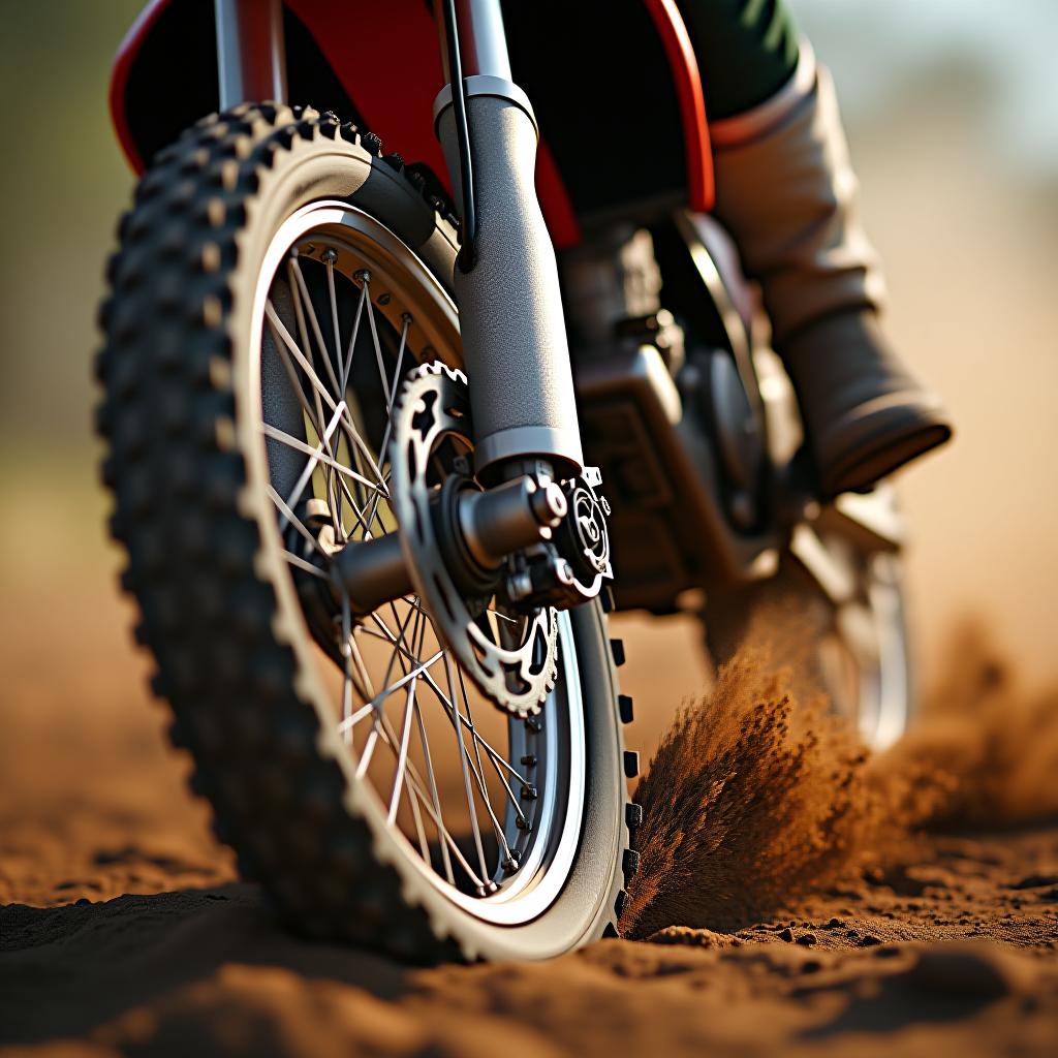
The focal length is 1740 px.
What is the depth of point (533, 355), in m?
1.288
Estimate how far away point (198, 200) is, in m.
1.131
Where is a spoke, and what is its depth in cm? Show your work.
Pixel: (315, 395)
Edges: (290, 257), (339, 528)
Apparent span = sqrt((339 - 290)^2 + (528 - 257)^2) = 275 px
True span: about 20.2 cm
Distance from the camera = focal length * true span / apparent span = 1740 * 20.2 / 275 = 127.8 cm
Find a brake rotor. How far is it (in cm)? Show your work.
Pixel: (449, 607)
Edges: (405, 381), (523, 717)
Apparent span = sqrt((523 - 405)^2 + (717 - 381)^2) = 356 px
True span: about 25.9 cm
Distance from the camera = focal length * true span / apparent span = 1740 * 25.9 / 356 = 126.6 cm
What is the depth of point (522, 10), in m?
1.707
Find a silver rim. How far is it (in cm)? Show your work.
Pixel: (394, 657)
Edges: (293, 218), (499, 922)
Apparent span = sqrt((499 - 293)^2 + (922 - 218)^2) = 734 px
True span: about 57.8 cm
Distance from the camera = focal length * true span / apparent span = 1740 * 57.8 / 734 = 137.0 cm
